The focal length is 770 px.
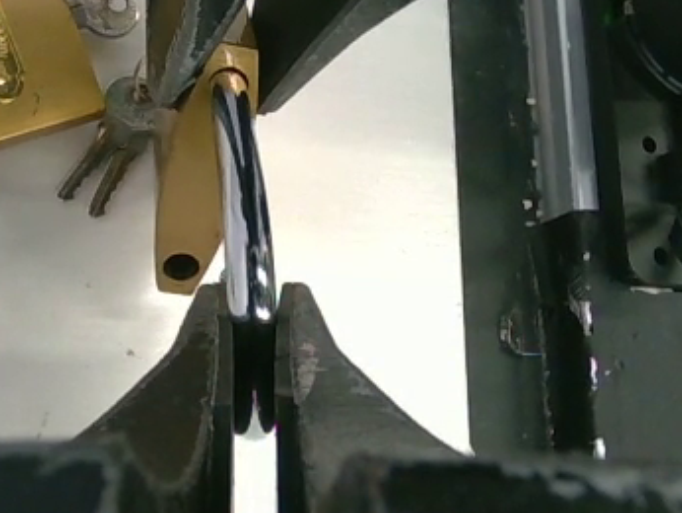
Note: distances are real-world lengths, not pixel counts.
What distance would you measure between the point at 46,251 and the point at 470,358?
14.6 cm

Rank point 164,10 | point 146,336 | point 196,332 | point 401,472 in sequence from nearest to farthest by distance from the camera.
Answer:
point 401,472, point 196,332, point 164,10, point 146,336

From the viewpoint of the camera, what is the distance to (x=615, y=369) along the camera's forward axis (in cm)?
27.1

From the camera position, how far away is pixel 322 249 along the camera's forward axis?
23.7 cm

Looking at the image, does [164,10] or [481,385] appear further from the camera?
[481,385]

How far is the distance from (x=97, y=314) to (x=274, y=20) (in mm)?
101

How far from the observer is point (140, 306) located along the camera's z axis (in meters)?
0.212

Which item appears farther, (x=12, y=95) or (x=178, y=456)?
(x=12, y=95)

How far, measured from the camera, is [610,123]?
0.276m

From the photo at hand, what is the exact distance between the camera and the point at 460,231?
27.7 cm

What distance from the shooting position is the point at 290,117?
0.786 feet

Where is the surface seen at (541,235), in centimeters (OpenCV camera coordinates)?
(7.2, -0.8, 28.9)

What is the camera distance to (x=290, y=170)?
0.777 feet

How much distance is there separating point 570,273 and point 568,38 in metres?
0.088

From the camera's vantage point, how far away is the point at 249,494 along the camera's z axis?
0.217 metres

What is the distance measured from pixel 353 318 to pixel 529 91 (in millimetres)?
123

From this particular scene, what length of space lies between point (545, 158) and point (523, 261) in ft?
0.130

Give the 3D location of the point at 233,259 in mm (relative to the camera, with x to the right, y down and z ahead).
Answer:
(-18, 0, 125)

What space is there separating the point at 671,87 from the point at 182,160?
0.192 metres

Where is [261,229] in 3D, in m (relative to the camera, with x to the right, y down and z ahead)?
(-0.013, -0.004, 0.127)

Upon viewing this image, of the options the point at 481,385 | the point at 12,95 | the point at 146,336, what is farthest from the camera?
the point at 481,385

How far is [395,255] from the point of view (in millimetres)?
247

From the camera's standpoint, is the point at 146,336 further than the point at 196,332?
Yes
